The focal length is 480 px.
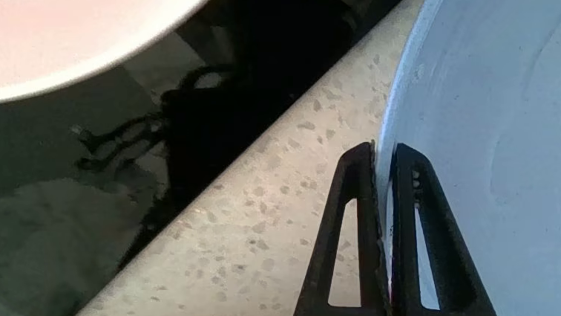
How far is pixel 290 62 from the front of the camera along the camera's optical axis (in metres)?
0.127

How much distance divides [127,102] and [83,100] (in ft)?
0.033

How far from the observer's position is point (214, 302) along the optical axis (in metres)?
0.147

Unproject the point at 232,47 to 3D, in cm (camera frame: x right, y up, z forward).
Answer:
(-1.2, 2.8, 12.5)

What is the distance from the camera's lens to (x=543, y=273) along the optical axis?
0.507ft

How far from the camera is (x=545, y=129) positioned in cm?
14.1

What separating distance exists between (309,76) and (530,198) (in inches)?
3.27

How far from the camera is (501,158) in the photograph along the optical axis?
0.469 feet

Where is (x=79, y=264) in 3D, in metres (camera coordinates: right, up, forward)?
(-0.056, -0.030, 0.140)

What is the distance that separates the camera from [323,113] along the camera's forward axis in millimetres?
133

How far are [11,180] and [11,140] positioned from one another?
0.011 metres

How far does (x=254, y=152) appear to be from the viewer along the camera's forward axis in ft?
0.440

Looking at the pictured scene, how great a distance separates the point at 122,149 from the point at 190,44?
3.3cm

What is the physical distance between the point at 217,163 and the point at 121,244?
0.117 feet

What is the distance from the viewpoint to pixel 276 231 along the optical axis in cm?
14.1

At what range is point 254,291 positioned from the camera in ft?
0.481

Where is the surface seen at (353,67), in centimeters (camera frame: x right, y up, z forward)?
(2.0, 2.4, 13.0)

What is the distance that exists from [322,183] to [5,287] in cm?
9.3
